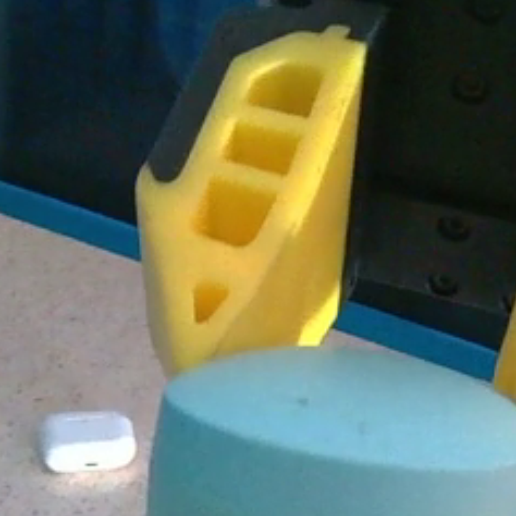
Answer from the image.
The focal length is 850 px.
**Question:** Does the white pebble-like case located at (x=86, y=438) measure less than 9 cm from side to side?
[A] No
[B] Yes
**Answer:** [B]

